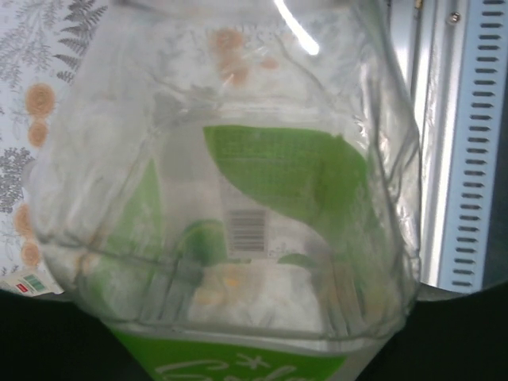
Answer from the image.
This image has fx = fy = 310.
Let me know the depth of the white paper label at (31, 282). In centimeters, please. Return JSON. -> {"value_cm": 35.5}
